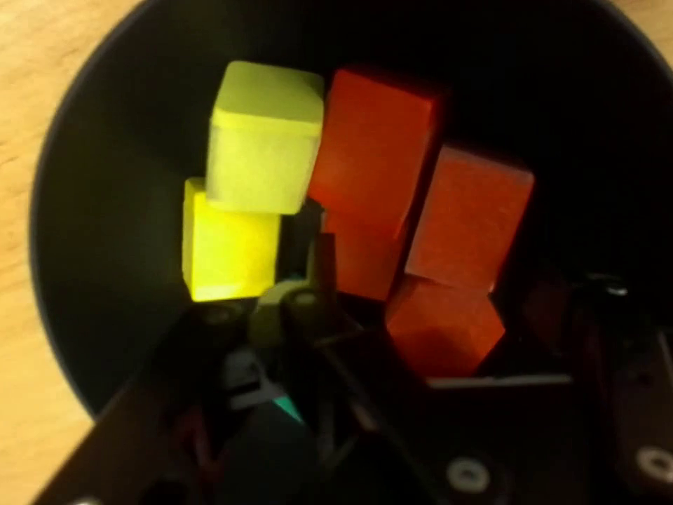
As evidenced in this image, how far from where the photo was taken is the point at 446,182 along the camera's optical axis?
0.474 feet

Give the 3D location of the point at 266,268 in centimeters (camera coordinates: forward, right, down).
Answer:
(17.7, -2.4, 0.6)

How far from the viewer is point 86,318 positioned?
0.15 meters

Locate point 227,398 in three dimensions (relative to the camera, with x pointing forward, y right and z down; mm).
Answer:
(108, -23, 30)

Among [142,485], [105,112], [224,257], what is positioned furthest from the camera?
[224,257]

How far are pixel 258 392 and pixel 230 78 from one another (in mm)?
90

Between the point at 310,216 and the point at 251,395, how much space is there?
0.09m

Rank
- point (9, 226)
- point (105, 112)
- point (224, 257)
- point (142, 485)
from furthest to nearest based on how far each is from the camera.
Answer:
point (9, 226) → point (224, 257) → point (105, 112) → point (142, 485)

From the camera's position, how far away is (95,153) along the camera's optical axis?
0.459 ft

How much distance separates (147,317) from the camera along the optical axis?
6.75 inches

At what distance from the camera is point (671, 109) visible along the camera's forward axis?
11.3 cm

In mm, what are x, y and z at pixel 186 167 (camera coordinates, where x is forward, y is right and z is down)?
(175, -50, -28)

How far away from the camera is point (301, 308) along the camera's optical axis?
0.11 m

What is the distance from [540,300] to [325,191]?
68 millimetres

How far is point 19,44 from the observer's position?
0.607 ft

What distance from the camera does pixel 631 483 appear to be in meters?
0.06

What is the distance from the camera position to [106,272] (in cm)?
15.7

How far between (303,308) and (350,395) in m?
0.03

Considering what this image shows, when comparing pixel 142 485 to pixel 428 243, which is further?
pixel 428 243

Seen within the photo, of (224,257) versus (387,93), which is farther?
(224,257)

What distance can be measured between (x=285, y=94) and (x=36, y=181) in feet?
0.23

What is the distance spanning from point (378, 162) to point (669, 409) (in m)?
0.10

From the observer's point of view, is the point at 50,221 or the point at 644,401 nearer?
the point at 644,401
